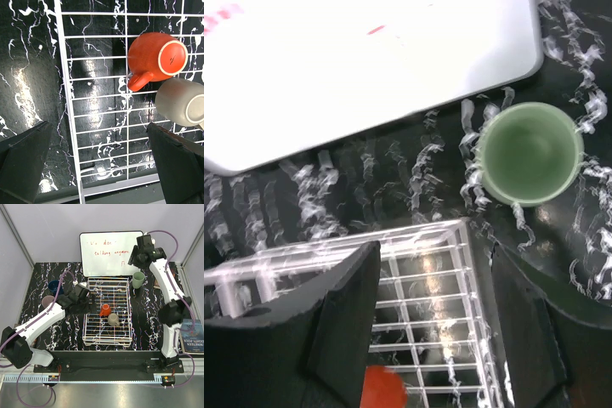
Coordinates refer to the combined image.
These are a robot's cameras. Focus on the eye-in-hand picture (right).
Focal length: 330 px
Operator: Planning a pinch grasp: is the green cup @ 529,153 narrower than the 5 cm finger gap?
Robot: no
